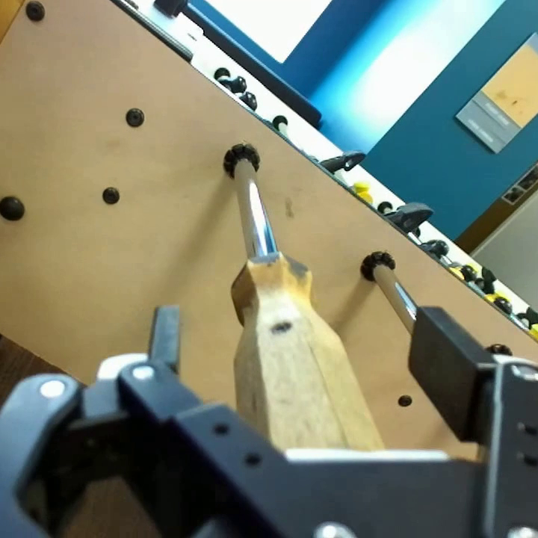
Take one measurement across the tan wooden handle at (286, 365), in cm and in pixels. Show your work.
True size ≈ 3.5 cm
Endpoints: (235, 387), (342, 343)
Size in pixels = √((342 - 235)² + (387 - 343)²) = 116 px
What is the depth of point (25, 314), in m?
0.504
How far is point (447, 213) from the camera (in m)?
2.290
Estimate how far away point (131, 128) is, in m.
0.429
